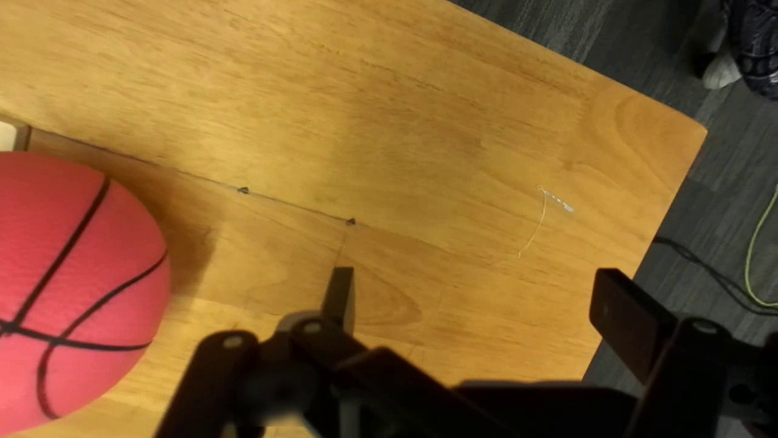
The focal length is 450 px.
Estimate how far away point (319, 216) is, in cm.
28.3
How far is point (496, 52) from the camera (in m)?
0.276
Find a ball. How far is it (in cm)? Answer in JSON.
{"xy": [85, 268], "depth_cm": 17.2}
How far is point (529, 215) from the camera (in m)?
0.314
